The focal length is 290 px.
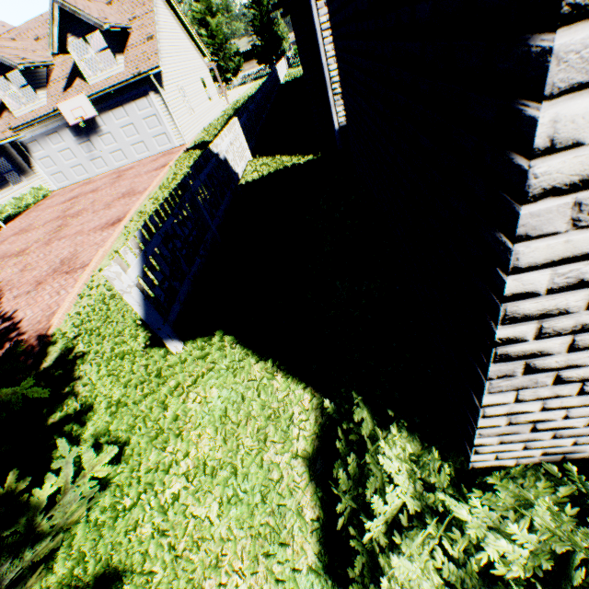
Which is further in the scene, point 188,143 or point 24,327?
point 188,143

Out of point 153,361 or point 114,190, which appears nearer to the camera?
point 153,361

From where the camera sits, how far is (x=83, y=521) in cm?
303

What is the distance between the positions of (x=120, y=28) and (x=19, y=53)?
18.8ft

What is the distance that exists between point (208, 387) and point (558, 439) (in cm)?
316

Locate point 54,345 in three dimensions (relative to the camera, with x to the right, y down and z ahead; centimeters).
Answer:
(-501, 107, 616)

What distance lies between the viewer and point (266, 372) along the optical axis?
11.1ft

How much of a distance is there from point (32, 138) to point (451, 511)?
24151 millimetres

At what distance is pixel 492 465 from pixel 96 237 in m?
11.2

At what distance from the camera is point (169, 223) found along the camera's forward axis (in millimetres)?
4410

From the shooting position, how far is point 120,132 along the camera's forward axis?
1655 centimetres

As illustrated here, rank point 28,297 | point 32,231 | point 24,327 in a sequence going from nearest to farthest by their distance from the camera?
point 24,327, point 28,297, point 32,231

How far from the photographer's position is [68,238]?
10.3m

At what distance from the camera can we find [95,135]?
1666cm

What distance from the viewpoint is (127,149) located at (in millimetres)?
17109

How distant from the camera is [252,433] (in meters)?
2.96

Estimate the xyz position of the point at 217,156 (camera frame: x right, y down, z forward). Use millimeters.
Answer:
(-1818, -3256, 6969)

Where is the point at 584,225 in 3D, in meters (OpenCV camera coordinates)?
(0.78, -0.18, 0.79)

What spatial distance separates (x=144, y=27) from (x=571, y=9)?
21146 millimetres

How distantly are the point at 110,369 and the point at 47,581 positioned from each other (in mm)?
2450

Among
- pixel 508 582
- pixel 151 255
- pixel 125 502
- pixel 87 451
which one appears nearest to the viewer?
pixel 508 582

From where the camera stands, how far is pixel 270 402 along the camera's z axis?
10.3 ft

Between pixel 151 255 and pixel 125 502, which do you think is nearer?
pixel 125 502
